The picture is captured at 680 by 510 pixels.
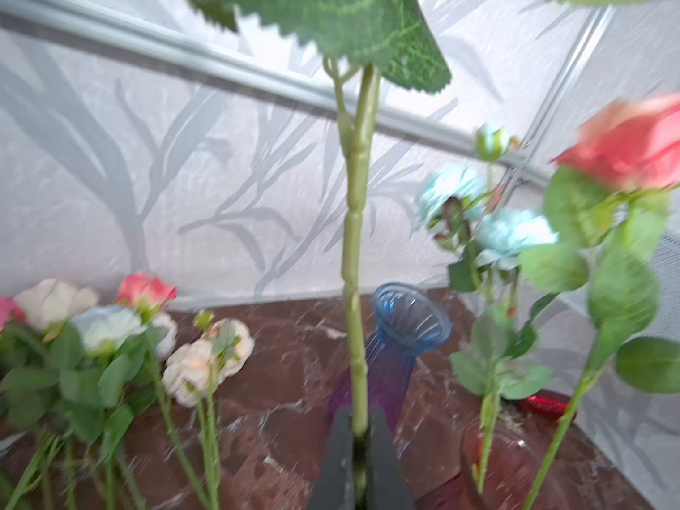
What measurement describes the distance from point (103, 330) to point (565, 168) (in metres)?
0.504

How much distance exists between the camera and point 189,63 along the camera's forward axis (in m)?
0.386

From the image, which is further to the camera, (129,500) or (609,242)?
(129,500)

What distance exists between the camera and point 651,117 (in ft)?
0.506

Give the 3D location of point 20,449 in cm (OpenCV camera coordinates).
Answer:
(-34.6, 19.8, 35.7)

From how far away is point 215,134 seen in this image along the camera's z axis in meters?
0.472

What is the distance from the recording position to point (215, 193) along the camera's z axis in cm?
52.1

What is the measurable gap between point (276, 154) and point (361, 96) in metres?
0.490

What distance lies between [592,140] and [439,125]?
0.463 metres

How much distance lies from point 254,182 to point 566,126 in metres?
0.720

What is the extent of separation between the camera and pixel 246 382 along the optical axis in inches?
19.08

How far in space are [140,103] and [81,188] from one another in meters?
0.141

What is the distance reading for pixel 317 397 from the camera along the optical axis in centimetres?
49.3

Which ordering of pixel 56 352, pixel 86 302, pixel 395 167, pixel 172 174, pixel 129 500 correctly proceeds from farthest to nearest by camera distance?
pixel 395 167 > pixel 172 174 > pixel 86 302 > pixel 56 352 > pixel 129 500

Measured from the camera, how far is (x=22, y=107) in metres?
0.378

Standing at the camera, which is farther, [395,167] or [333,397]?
[395,167]

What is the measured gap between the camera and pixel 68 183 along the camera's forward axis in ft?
1.433

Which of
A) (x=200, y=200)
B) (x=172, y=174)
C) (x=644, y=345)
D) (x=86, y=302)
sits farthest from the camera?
(x=200, y=200)

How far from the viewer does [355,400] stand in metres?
0.091

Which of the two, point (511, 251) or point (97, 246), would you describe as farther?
point (97, 246)

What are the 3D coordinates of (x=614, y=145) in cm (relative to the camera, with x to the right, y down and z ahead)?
(16.8, -6.2, 17.0)

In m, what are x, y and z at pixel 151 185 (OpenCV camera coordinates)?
(-0.283, -0.099, 0.477)

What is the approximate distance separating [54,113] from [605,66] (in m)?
0.972
